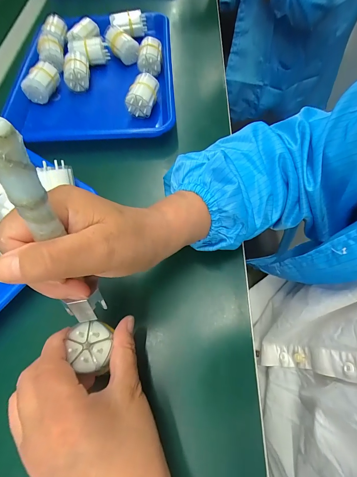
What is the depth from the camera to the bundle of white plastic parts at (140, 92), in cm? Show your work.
Opposite edges: (151, 75), (133, 116)
Real size parallel to the image plane: about 6.7 cm
Size in pixels = sqrt((151 - 133)^2 + (116 - 75)^2) = 45 px
Focal length: about 260 px
Depth = focal length * real size / size in pixels = 260 * 6.7 / 45 = 38.7 cm
